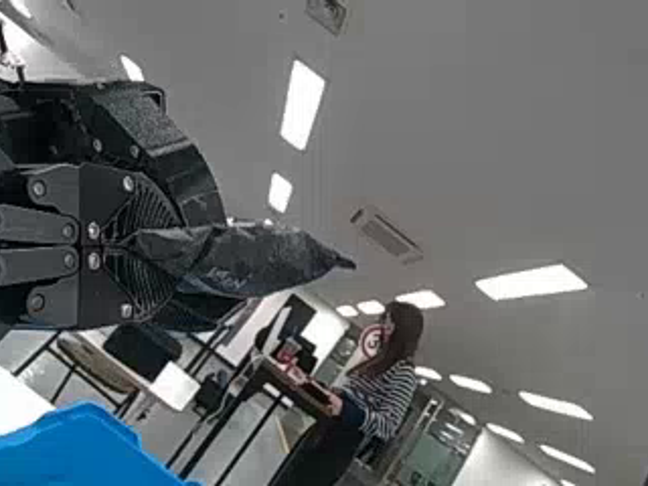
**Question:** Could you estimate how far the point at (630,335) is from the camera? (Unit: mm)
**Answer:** roughly 3376 mm

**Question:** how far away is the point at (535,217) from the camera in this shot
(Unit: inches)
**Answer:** roughly 116.3 in

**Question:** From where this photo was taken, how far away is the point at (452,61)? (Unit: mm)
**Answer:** roughly 2297 mm

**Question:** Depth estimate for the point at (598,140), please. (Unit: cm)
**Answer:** roughly 215.3 cm

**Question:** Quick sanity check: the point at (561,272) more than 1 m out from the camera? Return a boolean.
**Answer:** true

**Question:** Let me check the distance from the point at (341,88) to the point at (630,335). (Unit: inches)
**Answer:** roughly 113.4 in

